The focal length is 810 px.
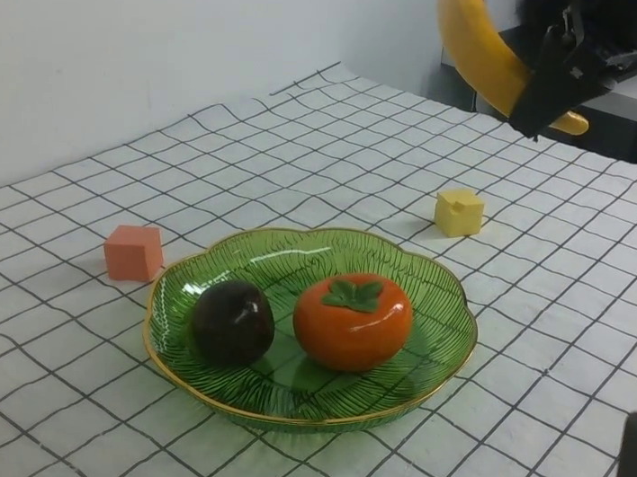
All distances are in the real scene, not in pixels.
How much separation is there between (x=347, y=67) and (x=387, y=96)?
0.419 feet

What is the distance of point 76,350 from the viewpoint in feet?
2.119

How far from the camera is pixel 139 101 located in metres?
0.992

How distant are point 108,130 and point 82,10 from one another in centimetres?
14.4

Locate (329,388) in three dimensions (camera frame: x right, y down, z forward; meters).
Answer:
(0.008, 0.111, 0.595)

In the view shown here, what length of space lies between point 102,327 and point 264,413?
18.3 cm

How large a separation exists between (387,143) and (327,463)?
0.581 m

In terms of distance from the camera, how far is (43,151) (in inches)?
35.84

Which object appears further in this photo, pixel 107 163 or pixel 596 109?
pixel 596 109

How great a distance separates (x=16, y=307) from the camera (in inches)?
27.37

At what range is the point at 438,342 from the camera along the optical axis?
62.7 centimetres

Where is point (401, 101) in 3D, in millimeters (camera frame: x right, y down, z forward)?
(122, -201, 1189)

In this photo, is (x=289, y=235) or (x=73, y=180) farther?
(x=73, y=180)

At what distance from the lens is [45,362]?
0.631m

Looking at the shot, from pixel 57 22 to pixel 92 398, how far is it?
0.446m

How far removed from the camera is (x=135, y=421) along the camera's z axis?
22.76 inches

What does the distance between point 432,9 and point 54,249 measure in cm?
89.0

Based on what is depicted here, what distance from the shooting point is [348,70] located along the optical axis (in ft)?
4.235

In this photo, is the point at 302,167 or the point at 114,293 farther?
the point at 302,167

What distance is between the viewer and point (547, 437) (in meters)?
0.577

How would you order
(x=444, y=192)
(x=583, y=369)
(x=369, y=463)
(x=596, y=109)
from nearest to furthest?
(x=369, y=463)
(x=583, y=369)
(x=444, y=192)
(x=596, y=109)

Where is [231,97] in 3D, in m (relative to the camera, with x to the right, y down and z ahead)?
(-0.117, -0.192, 1.118)

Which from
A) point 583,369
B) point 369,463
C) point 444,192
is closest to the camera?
point 369,463
